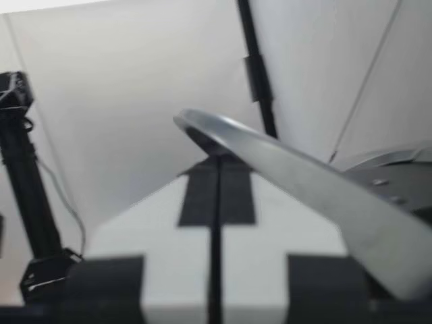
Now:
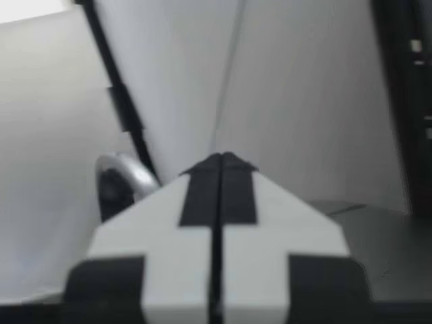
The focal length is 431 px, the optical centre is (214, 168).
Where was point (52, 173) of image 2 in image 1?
[163, 148]
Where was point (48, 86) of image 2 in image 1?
[167, 66]
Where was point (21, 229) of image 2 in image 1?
[131, 199]
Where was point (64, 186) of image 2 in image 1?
[173, 161]
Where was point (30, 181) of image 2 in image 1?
[143, 155]
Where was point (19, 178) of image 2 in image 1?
[134, 151]
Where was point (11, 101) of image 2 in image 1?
[134, 79]
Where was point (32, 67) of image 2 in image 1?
[155, 48]
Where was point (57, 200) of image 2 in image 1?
[166, 174]
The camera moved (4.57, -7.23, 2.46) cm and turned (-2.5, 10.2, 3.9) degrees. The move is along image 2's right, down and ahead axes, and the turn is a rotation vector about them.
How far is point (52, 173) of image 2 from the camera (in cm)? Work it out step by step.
Same point in image 1: (163, 148)
Lens distortion: small
Corrected for the turn = (163, 148) rotated by (2.5, -10.2, -3.9) degrees = (80, 134)
Parallax in y = 134 − 173 = -39 px
Pixels from centre = 134 − 168 = -34 px
Depth = (focal length × move down − pixels from centre × move ahead) ÷ parallax = (431 × (-7.23) − (-34) × 2.46) ÷ (-39) = (-3116.13 − (-83.64)) ÷ (-39) = -3032.49 ÷ (-39) = 77.8 cm
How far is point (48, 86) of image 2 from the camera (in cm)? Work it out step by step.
Same point in image 1: (167, 66)
Lens distortion: small
Corrected for the turn = (167, 66) rotated by (2.5, -10.2, -3.9) degrees = (78, 48)
Parallax in y = 48 − 86 = -38 px
Pixels from centre = 48 − 168 = -120 px
Depth = (focal length × move down − pixels from centre × move ahead) ÷ parallax = (431 × (-7.23) − (-120) × 2.46) ÷ (-38) = (-3116.13 − (-295.2)) ÷ (-38) = -2820.93 ÷ (-38) = 74.2 cm
